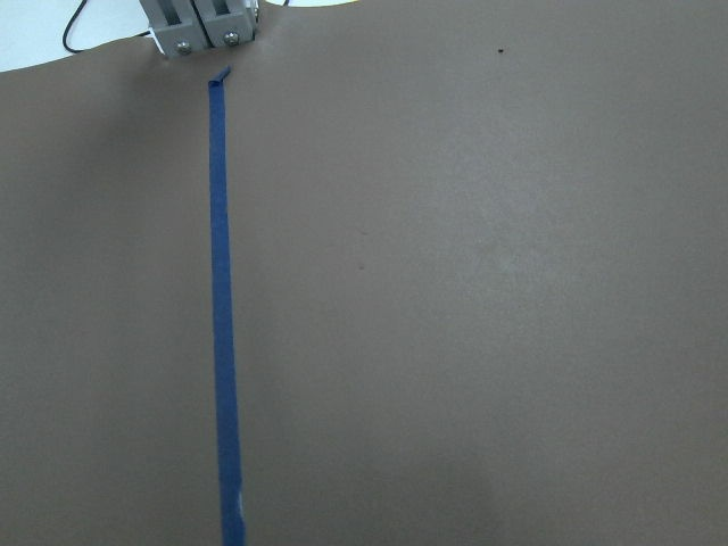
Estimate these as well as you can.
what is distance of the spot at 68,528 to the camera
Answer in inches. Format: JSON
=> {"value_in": 9.0}
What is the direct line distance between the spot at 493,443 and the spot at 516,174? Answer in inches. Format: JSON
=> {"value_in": 5.8}
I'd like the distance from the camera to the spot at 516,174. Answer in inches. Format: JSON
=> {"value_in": 11.6}
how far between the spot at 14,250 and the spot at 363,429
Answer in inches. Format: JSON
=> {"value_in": 9.0}
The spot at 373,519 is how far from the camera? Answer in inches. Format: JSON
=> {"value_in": 8.6}
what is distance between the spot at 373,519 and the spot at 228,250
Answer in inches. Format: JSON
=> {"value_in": 6.1}
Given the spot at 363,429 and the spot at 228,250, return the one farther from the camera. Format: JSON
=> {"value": "spot at 228,250"}
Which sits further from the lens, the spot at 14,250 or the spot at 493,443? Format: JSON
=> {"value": "spot at 14,250"}
